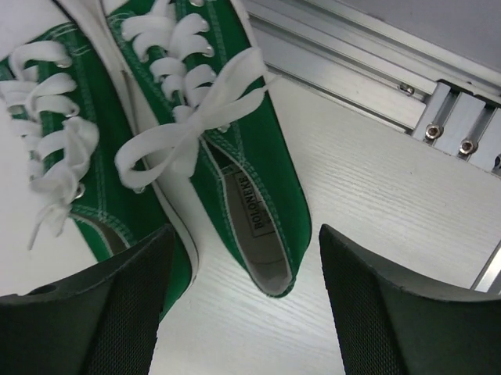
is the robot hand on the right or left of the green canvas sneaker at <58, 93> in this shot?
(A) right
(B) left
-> A
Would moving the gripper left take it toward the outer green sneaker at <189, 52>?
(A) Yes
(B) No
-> A
